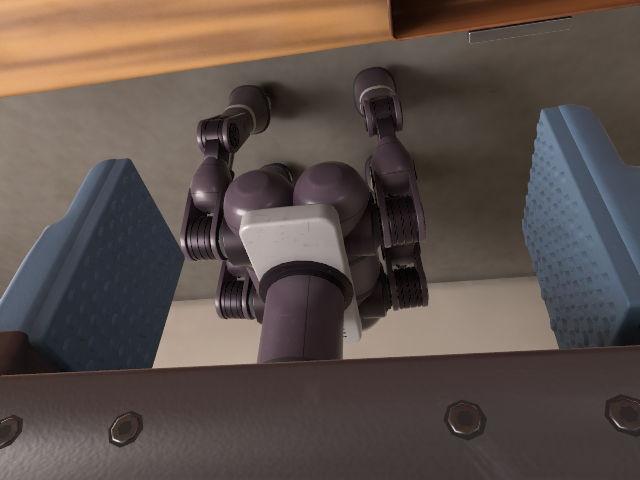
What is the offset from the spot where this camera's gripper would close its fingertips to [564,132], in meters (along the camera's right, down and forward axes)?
(0.045, -0.010, -0.028)

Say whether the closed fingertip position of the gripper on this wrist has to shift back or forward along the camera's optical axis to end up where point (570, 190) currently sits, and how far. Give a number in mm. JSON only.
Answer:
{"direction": "back", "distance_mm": 36}

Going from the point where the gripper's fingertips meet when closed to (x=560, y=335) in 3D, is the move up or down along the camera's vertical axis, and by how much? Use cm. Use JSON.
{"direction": "down", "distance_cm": 3.2}

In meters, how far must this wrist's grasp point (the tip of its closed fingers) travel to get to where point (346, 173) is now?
0.855

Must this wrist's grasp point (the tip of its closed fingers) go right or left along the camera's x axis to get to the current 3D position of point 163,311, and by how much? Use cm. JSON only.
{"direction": "left", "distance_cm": 4.5}

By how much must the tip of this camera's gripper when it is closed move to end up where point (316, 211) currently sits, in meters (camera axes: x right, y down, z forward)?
(-0.010, -0.040, 0.792)

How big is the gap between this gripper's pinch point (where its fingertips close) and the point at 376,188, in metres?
0.900

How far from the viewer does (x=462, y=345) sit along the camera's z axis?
1.776 metres

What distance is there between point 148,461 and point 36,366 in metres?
0.041

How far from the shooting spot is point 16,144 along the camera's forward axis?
157.8 cm

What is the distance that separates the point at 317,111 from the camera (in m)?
1.438

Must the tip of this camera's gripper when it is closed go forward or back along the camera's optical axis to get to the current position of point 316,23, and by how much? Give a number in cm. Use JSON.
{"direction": "forward", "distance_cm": 39.5}

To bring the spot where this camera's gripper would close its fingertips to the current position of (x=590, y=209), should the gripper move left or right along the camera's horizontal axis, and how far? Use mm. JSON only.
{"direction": "right", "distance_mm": 43}

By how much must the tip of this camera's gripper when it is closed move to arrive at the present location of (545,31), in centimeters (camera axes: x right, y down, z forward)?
(20.1, -17.7, 33.3)

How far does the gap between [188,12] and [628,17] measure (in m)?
1.139

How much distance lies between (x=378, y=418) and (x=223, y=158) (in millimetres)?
1127

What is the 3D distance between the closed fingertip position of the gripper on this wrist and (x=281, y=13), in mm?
449

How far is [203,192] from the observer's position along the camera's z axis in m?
1.081

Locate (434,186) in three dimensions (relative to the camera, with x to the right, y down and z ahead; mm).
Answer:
(363, -170, 1619)

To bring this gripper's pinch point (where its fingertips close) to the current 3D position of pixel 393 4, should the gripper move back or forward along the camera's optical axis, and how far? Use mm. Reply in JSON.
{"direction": "forward", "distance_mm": 369}
